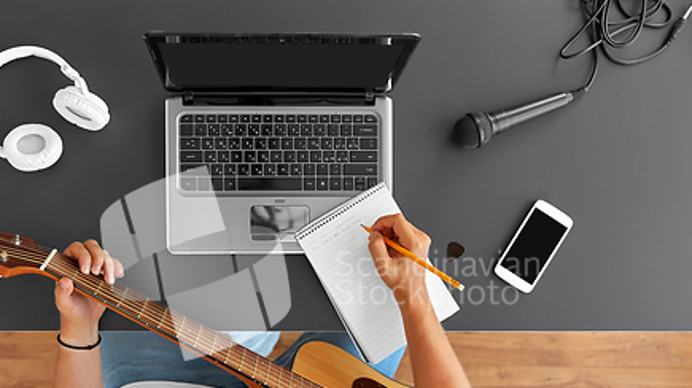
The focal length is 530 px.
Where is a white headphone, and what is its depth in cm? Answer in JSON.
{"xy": [37, 135], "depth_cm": 73.8}
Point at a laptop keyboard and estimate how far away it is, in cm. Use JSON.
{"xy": [279, 151], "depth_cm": 76.0}
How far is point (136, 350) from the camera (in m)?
0.905
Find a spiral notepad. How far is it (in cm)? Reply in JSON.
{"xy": [361, 274], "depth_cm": 76.2}
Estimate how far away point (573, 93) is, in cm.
78.1
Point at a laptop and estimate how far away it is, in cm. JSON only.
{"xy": [272, 131], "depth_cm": 75.7}
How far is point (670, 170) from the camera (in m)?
0.786
